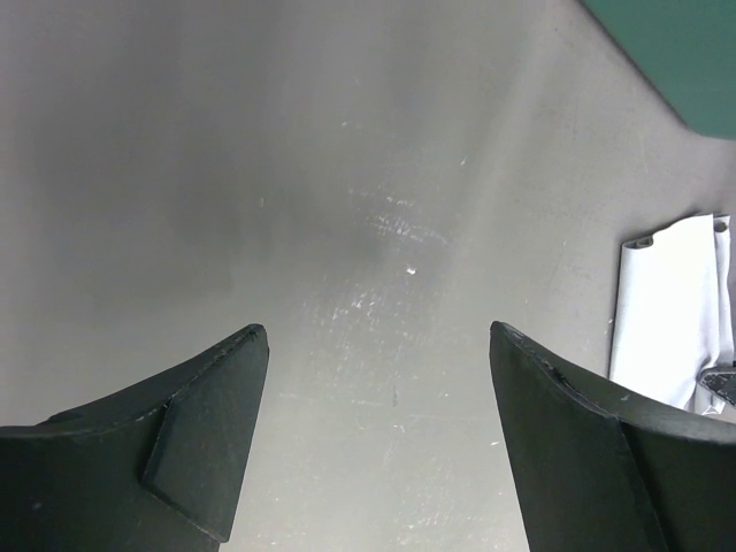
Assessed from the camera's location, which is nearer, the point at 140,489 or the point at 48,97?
the point at 140,489

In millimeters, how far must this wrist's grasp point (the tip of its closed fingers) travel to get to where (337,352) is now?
46

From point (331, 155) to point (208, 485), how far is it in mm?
112

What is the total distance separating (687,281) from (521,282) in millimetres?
117

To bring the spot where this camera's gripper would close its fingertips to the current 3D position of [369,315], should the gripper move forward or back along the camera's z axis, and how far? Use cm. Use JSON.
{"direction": "forward", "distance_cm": 4.1}

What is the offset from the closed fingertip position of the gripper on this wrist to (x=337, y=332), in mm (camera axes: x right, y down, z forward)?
(-16, 4, 38)

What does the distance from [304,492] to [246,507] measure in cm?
2.6

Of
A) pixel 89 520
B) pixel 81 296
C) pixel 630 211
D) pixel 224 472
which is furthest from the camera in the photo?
pixel 630 211

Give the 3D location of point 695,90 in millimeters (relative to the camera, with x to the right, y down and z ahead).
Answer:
(132, -77, 183)

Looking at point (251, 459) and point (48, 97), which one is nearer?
point (48, 97)

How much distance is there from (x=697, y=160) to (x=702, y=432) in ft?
0.73

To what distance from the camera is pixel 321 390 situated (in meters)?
0.19

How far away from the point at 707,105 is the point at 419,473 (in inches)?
8.46

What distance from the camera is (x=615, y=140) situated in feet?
0.68

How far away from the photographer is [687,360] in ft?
0.93

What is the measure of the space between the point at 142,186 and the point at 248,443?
88 mm

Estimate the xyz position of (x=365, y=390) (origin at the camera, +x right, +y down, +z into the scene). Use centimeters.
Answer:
(-0.4, 5.1, 20.2)

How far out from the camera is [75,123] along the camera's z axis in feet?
0.43

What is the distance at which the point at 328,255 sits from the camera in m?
0.17

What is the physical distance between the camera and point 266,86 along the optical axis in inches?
5.80

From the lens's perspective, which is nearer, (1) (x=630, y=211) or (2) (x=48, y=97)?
(2) (x=48, y=97)

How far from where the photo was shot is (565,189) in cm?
20.5

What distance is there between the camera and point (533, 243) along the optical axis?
0.21 m

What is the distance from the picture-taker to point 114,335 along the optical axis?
0.513ft

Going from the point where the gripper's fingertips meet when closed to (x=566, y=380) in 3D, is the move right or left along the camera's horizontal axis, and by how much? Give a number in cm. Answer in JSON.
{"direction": "right", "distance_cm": 4.0}

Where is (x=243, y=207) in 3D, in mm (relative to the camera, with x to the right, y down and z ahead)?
(-46, -24, 157)

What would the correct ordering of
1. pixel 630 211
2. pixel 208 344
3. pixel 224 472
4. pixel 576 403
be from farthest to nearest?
pixel 630 211 > pixel 208 344 > pixel 224 472 > pixel 576 403
